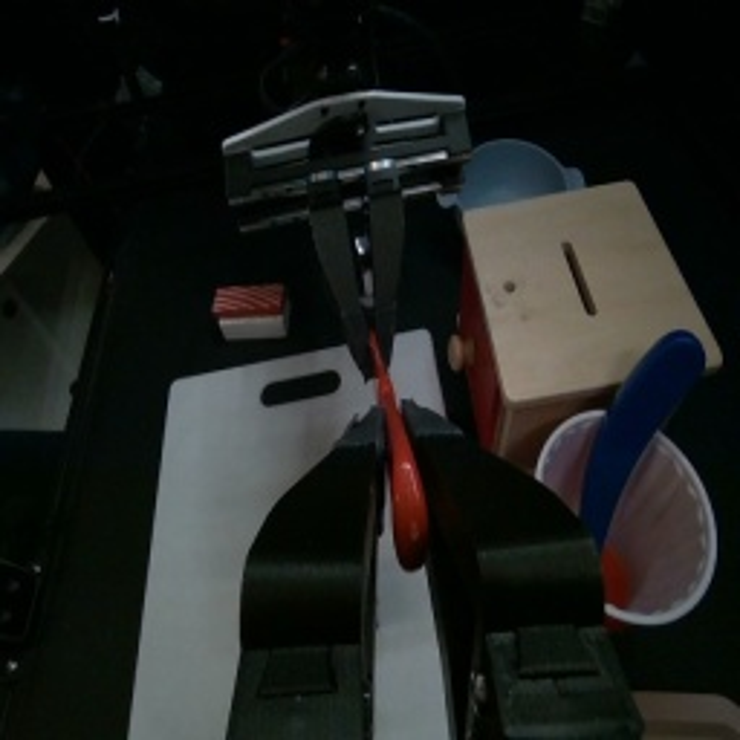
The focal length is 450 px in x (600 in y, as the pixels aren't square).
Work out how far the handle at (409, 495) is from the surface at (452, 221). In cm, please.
It's about 44.5 cm.
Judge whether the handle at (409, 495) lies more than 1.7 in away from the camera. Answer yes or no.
Yes.
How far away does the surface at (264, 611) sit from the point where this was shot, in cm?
Maybe 7.1 cm.
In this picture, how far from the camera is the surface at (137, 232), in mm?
Looks like 552 mm.
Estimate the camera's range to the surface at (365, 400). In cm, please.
Looks like 42.1 cm.
